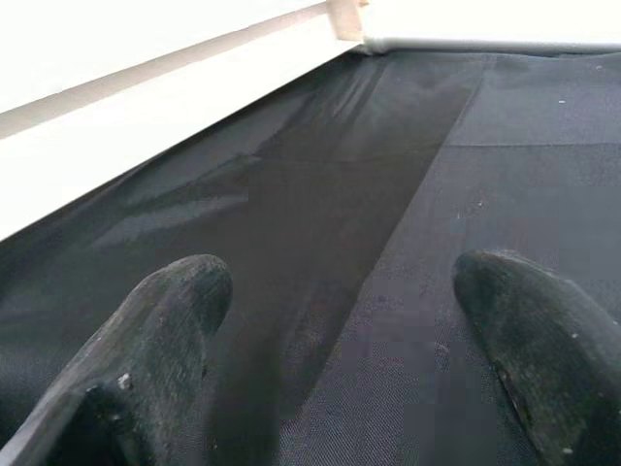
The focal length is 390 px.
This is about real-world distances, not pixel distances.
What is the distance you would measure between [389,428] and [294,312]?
0.162 ft

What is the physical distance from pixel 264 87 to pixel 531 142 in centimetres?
17.1

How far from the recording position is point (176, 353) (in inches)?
2.83

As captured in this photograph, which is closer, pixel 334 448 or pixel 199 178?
pixel 334 448

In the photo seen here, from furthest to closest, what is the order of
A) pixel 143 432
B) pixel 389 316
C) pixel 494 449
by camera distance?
pixel 389 316 → pixel 494 449 → pixel 143 432

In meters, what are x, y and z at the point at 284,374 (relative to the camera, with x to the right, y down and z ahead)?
(-0.007, 0.044, 0.115)

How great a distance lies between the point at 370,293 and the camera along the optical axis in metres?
0.138

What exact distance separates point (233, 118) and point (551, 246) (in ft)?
0.679

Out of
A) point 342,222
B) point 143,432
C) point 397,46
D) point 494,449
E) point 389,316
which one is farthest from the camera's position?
point 397,46

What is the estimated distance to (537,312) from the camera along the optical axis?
71 millimetres

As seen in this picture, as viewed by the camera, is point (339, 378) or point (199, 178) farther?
point (199, 178)

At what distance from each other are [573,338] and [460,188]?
12.8cm

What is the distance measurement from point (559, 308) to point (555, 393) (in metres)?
0.015

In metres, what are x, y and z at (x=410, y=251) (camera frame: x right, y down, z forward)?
(0.040, 0.010, 0.154)

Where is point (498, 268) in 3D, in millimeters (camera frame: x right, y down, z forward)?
(41, 9, 84)

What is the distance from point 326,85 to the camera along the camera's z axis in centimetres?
30.1

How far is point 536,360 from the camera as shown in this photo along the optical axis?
0.071m

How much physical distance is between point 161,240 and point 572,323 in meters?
0.159

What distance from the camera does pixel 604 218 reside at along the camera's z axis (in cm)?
14.8

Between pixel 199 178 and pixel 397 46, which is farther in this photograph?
pixel 397 46

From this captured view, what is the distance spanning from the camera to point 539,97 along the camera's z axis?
245mm

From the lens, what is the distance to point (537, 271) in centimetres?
7.7

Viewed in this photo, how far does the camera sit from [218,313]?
0.095 m
